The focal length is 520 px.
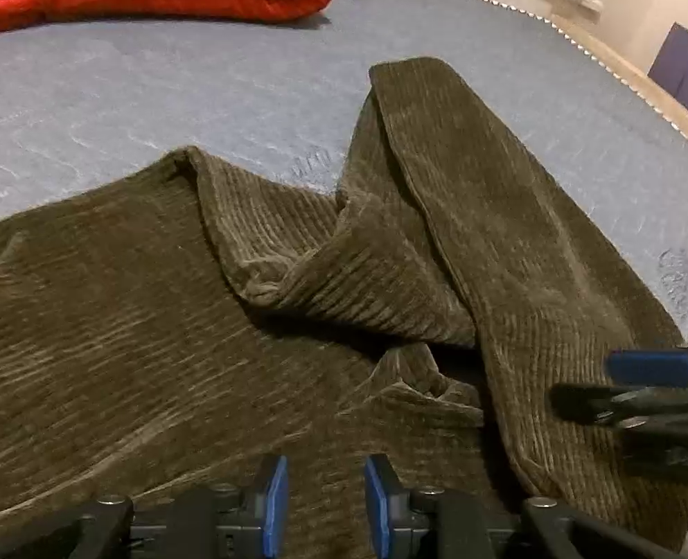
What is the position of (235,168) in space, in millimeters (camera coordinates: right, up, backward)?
(-79, 83, -370)

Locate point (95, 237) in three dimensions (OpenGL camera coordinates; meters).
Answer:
(-0.161, 0.031, -0.308)

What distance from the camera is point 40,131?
39.6 centimetres

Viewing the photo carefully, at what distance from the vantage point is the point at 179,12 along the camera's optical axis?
2.127 ft

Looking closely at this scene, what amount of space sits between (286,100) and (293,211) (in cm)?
21.4

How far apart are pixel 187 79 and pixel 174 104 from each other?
0.065m

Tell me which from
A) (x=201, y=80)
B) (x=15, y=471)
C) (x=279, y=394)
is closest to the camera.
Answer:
(x=15, y=471)

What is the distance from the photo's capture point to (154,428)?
223 mm

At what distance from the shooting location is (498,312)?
0.960ft

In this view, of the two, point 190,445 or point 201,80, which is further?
point 201,80

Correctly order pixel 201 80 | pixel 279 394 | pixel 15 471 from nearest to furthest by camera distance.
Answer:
pixel 15 471 < pixel 279 394 < pixel 201 80

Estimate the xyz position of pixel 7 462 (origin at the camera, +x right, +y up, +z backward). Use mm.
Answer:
(-154, -79, -188)

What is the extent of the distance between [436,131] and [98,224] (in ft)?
0.963

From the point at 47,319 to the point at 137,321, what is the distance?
52 millimetres

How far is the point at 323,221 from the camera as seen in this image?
362 mm

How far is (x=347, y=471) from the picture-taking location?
228mm

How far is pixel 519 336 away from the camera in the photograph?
28.1cm

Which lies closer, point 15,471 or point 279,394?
point 15,471

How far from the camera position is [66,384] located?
0.226 m

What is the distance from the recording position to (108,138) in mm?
407

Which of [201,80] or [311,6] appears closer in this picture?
[201,80]

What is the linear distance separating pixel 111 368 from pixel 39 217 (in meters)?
0.137

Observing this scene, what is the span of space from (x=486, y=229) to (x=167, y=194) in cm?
23.3
